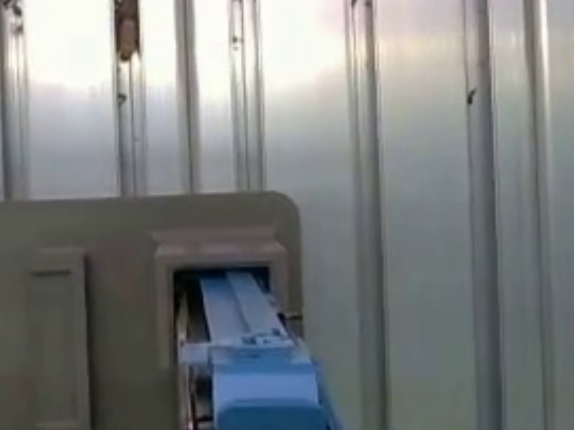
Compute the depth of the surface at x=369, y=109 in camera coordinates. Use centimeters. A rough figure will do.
I'd say 29 cm.
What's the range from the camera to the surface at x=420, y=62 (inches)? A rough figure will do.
11 in from the camera.
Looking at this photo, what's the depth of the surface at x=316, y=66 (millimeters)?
286 mm or so.
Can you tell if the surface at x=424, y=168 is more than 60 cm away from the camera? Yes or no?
No.
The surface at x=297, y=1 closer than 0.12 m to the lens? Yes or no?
No.
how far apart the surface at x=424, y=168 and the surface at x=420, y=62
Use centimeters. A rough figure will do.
That's roughly 4 cm.
